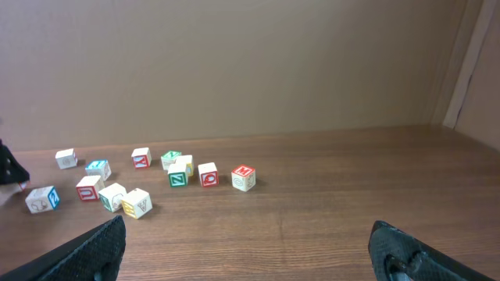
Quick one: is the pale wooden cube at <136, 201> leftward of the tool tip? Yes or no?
Yes.
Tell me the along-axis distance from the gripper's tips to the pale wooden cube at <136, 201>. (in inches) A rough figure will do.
9 inches.
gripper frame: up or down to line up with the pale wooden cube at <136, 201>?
Down.
